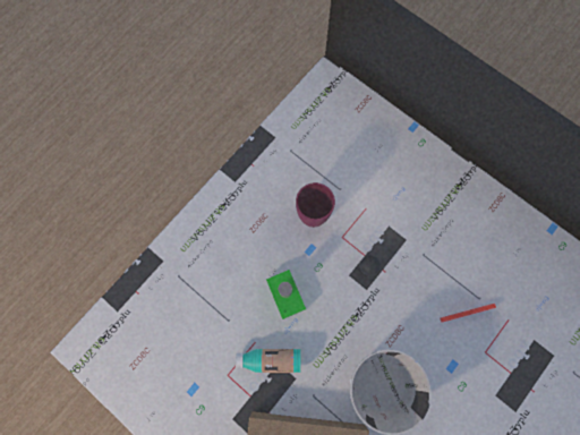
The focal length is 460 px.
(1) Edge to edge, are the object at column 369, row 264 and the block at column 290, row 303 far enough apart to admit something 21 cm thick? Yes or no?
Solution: no
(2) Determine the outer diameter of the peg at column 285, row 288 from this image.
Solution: ~3 cm
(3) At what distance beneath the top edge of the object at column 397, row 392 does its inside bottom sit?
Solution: ~10 cm
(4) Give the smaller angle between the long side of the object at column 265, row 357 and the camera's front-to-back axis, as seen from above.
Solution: ~87°
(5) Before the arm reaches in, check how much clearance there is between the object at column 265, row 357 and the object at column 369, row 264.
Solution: ~20 cm
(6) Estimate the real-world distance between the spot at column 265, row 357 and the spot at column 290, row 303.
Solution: ~12 cm
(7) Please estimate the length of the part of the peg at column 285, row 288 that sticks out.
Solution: ~6 cm
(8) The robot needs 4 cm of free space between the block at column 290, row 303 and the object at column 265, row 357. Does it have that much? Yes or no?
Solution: yes
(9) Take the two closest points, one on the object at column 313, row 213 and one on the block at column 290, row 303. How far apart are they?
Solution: ~10 cm
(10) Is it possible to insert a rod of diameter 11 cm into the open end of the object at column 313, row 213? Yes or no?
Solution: no
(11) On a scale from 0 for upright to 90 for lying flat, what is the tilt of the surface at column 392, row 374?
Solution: ~89°
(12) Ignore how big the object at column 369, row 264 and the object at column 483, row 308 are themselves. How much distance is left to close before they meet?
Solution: ~16 cm
